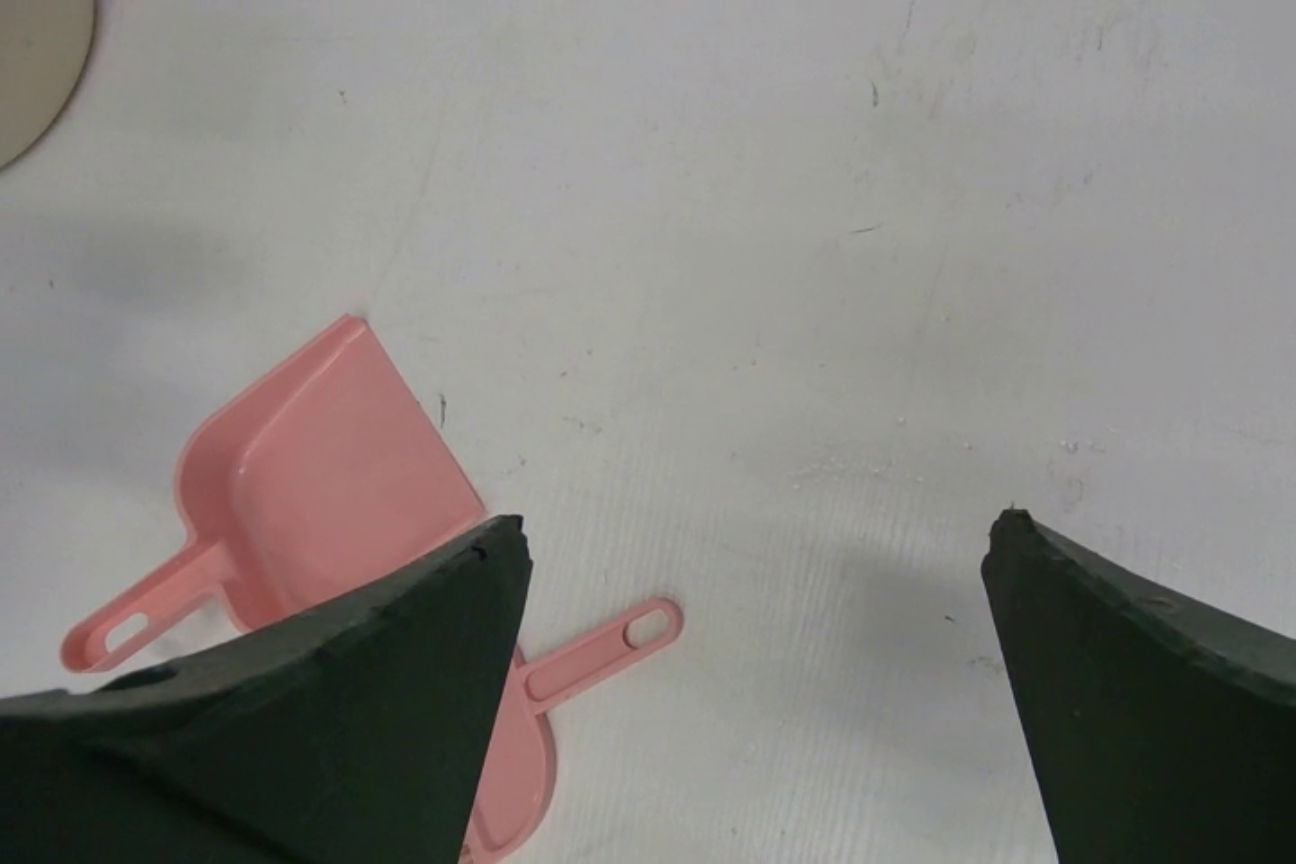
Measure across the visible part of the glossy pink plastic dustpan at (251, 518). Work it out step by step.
Physical size ≈ 20.1 cm
Edge pixels: (70, 631), (423, 412)
Apparent size = sqrt((423 - 70)^2 + (631 - 412)^2) = 415 px
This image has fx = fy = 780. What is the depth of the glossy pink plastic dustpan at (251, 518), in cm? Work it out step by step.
Distance from the camera = focal length * physical size / apparent size = 780 * 20.1 / 415 = 37.8 cm
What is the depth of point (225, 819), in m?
0.07
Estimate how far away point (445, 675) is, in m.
0.11
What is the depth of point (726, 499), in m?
0.35
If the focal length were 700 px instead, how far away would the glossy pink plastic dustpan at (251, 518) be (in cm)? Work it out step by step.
Distance from the camera = focal length * physical size / apparent size = 700 * 20.1 / 415 = 33.9 cm
